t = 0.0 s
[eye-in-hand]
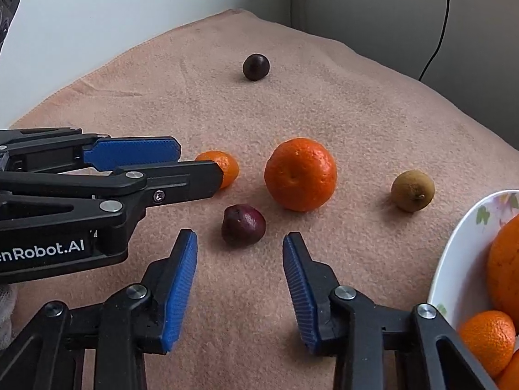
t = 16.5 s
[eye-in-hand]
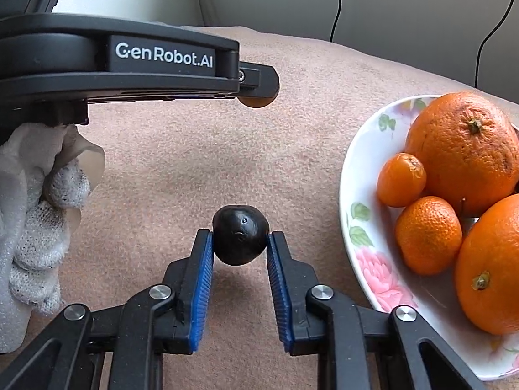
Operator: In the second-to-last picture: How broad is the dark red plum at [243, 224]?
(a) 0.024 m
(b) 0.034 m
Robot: a
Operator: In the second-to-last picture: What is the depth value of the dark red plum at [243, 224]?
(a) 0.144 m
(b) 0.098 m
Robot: a
